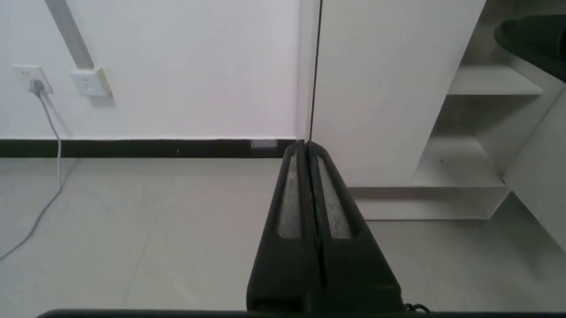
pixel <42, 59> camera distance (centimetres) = 64.7
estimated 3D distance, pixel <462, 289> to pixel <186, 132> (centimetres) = 72.3
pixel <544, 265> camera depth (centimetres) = 60.8
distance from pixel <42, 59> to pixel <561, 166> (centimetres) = 104.3
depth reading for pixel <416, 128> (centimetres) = 50.3
